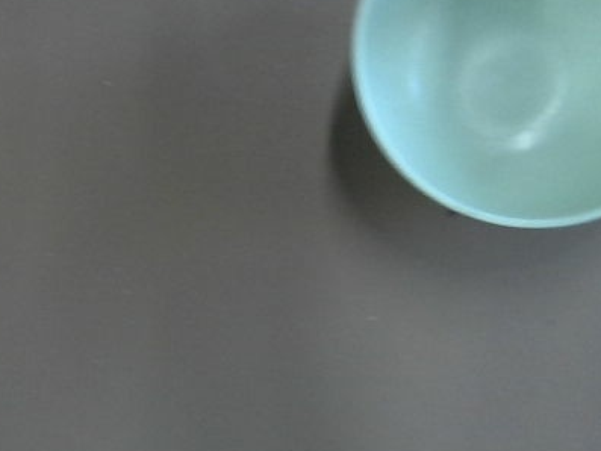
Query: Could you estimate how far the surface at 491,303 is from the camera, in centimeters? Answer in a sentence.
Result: From the lens, the surface at 491,303 is about 31.5cm away.
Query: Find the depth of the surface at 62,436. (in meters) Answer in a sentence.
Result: The surface at 62,436 appears at a camera distance of 0.325m.
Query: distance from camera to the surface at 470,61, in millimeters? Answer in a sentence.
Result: The surface at 470,61 lies at roughly 310mm from the camera.
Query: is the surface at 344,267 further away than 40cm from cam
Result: No.
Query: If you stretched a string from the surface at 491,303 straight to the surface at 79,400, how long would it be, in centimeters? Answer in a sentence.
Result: Measured point to point, the surface at 491,303 and the surface at 79,400 are 19.5cm apart.
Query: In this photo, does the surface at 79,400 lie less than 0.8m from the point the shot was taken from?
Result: Yes.
